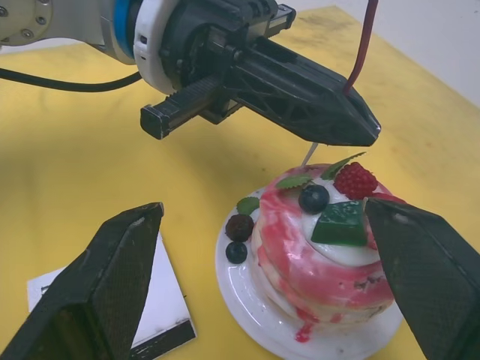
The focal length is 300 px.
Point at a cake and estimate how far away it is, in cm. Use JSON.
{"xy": [326, 235], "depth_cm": 13.2}
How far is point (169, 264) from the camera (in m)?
0.193
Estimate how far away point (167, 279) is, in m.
0.187
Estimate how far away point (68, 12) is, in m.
0.161
